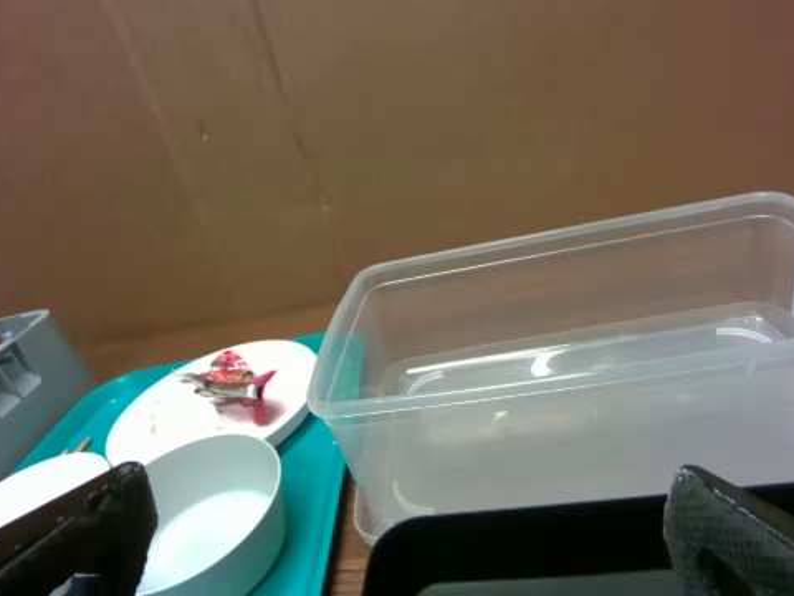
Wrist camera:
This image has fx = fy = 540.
fingertips—the white bowl @ 57,474 distance? Reply in plain English.
Answer: Estimated at 15.4 inches.
